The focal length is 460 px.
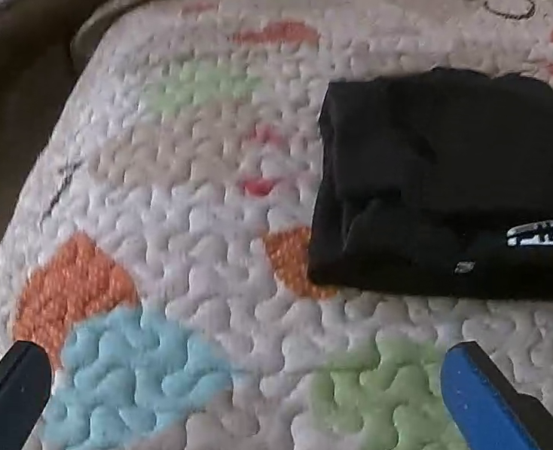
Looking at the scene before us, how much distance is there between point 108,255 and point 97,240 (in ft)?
0.05

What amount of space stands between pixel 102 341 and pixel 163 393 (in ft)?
0.15

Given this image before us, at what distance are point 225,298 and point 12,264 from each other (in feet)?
0.53

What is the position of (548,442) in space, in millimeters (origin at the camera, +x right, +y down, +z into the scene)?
(50, 40, 67)

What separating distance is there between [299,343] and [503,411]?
0.495 ft

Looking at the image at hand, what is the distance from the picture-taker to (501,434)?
0.261 feet

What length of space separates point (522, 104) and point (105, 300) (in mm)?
289

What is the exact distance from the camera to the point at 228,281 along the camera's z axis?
0.25 m

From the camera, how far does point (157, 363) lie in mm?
218

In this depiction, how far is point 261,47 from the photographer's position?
1.354 feet

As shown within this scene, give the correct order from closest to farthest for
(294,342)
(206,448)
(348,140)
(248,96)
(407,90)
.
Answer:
(206,448), (294,342), (348,140), (407,90), (248,96)

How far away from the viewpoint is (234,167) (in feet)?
1.02

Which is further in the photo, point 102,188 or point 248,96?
point 248,96

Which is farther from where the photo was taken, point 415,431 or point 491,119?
point 491,119

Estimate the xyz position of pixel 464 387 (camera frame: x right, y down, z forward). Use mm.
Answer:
(46, 40, 102)

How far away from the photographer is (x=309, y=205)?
29.1cm

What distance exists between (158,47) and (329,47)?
175 millimetres

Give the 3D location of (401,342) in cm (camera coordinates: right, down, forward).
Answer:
(6.4, 6.0, 22.4)

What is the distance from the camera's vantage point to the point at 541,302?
0.23m

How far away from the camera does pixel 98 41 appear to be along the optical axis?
1.835 feet

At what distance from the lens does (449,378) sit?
0.11 metres

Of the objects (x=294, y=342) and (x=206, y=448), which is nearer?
(x=206, y=448)

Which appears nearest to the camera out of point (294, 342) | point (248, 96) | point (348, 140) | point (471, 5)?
point (294, 342)
